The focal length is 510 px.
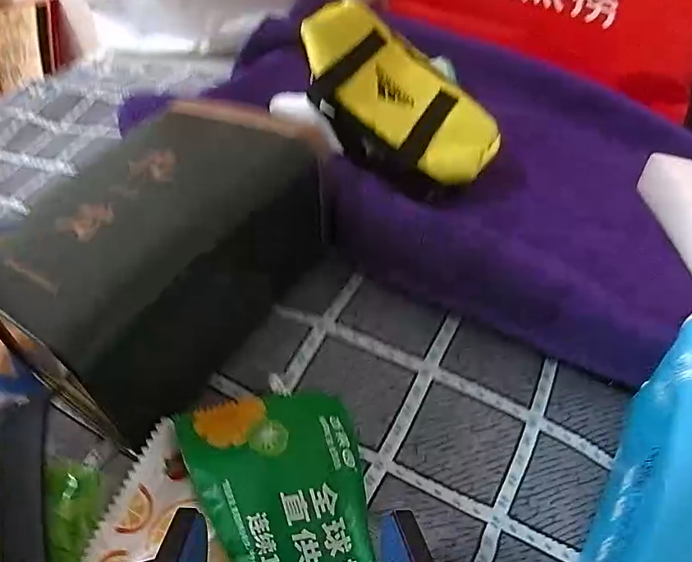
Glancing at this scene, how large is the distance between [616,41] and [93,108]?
361 mm

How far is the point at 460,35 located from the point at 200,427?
314 mm

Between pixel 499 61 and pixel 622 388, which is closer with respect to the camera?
pixel 622 388

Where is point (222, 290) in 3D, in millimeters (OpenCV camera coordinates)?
(-39, 3, 159)

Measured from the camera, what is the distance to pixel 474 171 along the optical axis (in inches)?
9.15

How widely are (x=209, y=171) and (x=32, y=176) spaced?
0.193 meters

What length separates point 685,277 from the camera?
8.79 inches

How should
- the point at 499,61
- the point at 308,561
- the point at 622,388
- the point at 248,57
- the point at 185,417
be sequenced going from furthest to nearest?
the point at 499,61
the point at 248,57
the point at 622,388
the point at 185,417
the point at 308,561

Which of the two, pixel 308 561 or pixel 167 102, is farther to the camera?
pixel 167 102

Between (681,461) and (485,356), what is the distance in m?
0.091

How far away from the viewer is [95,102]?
1.095ft

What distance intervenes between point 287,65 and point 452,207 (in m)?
0.139

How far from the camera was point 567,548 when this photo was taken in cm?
13.8

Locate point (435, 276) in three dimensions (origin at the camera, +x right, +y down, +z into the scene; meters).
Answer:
(0.034, -0.002, 0.191)

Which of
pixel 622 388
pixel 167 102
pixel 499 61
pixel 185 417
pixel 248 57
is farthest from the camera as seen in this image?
pixel 499 61

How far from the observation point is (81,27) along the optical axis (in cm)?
63.0

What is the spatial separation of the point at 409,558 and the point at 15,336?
13.0 centimetres

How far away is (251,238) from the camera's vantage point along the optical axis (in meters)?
0.161

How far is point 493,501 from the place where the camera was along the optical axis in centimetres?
14.9

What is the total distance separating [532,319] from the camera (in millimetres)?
179

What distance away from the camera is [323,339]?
0.623 ft

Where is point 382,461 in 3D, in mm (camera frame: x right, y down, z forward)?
(13, 58, 158)
